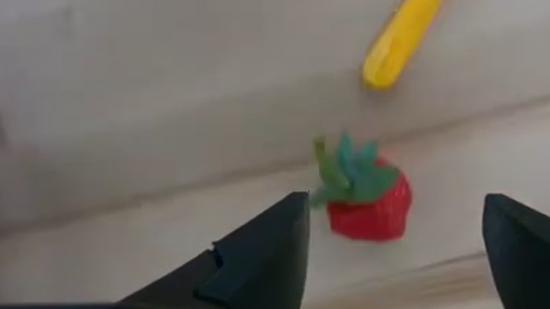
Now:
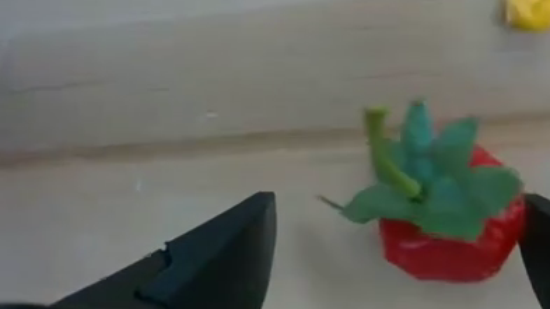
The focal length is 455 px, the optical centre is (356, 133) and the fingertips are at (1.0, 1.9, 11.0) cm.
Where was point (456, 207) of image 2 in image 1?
[370, 192]
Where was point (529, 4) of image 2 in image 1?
[373, 76]
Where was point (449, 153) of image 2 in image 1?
[364, 161]
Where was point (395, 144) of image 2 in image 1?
[333, 160]
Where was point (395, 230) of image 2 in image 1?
[336, 211]
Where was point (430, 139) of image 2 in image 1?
[352, 154]
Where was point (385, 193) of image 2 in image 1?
[330, 190]
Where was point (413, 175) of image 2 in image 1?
[345, 176]
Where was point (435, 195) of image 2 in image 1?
[358, 186]
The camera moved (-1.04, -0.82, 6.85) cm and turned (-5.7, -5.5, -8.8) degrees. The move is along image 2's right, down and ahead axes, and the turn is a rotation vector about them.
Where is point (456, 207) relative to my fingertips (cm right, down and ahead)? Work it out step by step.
Match in image 1: (370, 192)
Lens distortion: small
Without the rotation = (370, 192) rotated by (5.7, 5.5, 8.8) degrees = (408, 152)
Shift in y = 152 - 207 = -55 px
Pixels from centre = 152 - 133 = 19 px
Depth = (focal length * move down - pixels from centre * move ahead) / shift = (455 * (-0.82) - 19 * 6.85) / (-55) = (-373.1 - 130.15) / (-55) = -503.25 / (-55) = 9.2 cm
Right of the camera = (x - centre x) * depth / focal length = (456 - 356) * 9.2 / 455 = 2.0 cm
Down from the camera = (y - centre y) * depth / focal length = (207 - 133) * 9.2 / 455 = 1.5 cm
Offset = (right, down, depth) - fingertips = (2.0, 1.5, 9.2) - (1.0, 1.9, 11.0) = (1.0, -0.4, -1.8) cm
Between the fingers? yes
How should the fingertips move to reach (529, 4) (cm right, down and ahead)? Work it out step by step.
Match in image 1: (373, 76)
Lens distortion: small
Without the rotation = (373, 76) rotated by (5.7, 5.5, 8.8) degrees = (430, 35)
Shift in x = 430 - 529 = -99 px
Pixels from centre = 430 - 356 = 74 px
Depth = (focal length * move right - pixels from centre * move ahead) / shift = (455 * (-1.04) - 74 * 6.85) / (-99) = (-473.2 - 506.9) / (-99) = -980.1 / (-99) = 9.9 cm
Right of the camera = (x - centre x) * depth / focal length = (529 - 356) * 9.9 / 455 = 3.8 cm
Down from the camera = (y - centre y) * depth / focal length = (4 - 133) * 9.9 / 455 = -2.8 cm
Offset = (right, down, depth) - fingertips = (3.8, -2.8, 9.9) - (1.0, 1.9, 11.0) = (2.8, -4.7, -1.1) cm
Between the fingers? no
